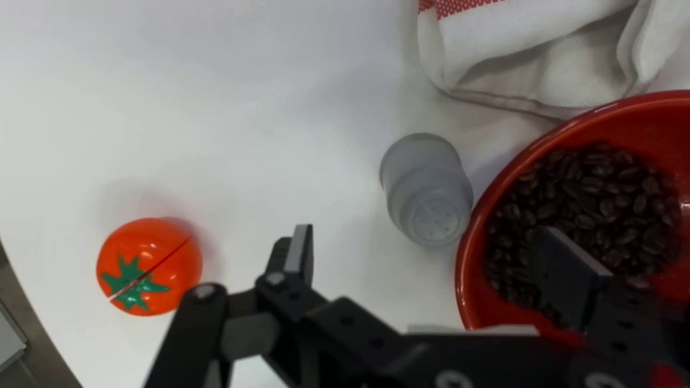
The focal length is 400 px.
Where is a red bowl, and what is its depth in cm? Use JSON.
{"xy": [640, 123], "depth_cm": 18.2}
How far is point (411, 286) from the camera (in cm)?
26.1
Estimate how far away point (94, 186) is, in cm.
25.6
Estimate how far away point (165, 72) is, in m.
0.23
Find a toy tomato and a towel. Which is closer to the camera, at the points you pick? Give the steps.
Toy tomato: at (149, 256), depth ~ 22.0 cm
Towel: at (542, 57), depth ~ 18.9 cm
Compare the depths: 18.9 < 22.0
Closer to the camera: towel
